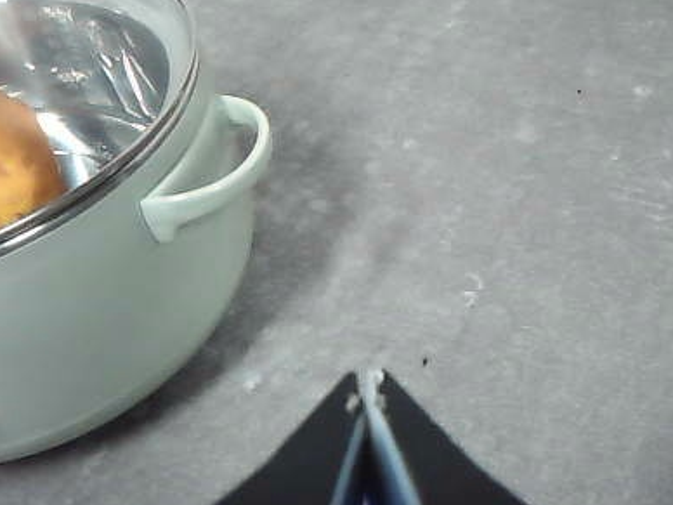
<question>Pick the nearer of the surface at x=408, y=429 and the surface at x=498, y=275.</question>
<answer>the surface at x=408, y=429</answer>
<question>Does the surface at x=493, y=233 fall at a range of less than 0.3m from the camera?</question>
<answer>no</answer>
<question>What's farther from the viewpoint: the surface at x=340, y=73 or the surface at x=616, y=195?</question>
<answer>the surface at x=340, y=73</answer>
<question>The surface at x=616, y=195 is how far from the surface at x=408, y=429?</question>
<answer>0.376m</answer>
<question>What's the distance between the surface at x=493, y=233 and the surface at x=94, y=96?</question>
<answer>0.235m</answer>
<question>What's the z-distance of the surface at x=96, y=108 from the camera?</question>
<answer>0.440m</answer>
